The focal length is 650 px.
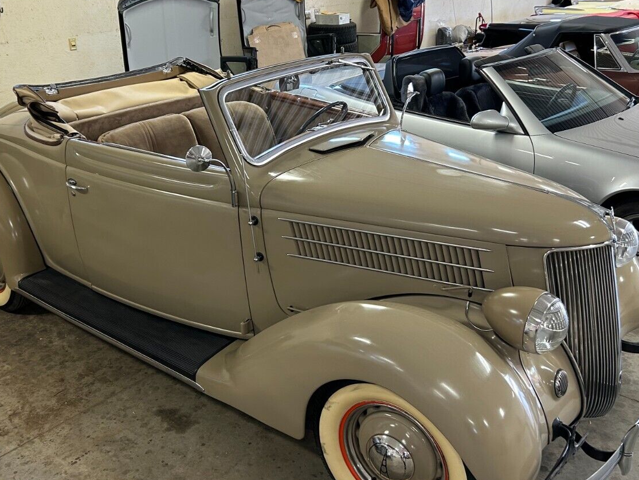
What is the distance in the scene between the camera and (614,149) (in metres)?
4.09

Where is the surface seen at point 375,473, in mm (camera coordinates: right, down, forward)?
(205, 868, 2461)

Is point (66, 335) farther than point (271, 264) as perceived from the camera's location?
Yes

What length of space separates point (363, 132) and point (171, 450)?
1.72 meters

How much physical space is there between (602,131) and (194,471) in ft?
11.0

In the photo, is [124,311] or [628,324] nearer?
[628,324]

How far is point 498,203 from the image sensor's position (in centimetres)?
252

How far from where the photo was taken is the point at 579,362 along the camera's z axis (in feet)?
8.11

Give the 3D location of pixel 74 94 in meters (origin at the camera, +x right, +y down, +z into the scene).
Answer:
(-1.56, -0.93, 4.02)

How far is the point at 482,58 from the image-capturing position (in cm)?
508

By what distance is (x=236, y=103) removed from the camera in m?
2.86

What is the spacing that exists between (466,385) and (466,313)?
34 cm

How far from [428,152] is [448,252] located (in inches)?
25.4

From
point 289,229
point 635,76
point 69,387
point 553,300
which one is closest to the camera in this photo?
point 553,300

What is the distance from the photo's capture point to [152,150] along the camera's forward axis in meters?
3.36

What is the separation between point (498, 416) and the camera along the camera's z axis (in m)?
2.06

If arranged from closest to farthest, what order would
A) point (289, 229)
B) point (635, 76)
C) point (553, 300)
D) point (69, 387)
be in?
point (553, 300) < point (289, 229) < point (69, 387) < point (635, 76)

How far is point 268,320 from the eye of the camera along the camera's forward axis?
295 cm

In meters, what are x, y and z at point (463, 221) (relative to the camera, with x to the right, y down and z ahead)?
(0.55, -0.07, 2.48)

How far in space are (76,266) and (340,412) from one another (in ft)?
6.47

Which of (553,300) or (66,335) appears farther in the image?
(66,335)

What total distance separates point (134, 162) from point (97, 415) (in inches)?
48.8

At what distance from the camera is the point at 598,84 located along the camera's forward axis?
16.0 ft
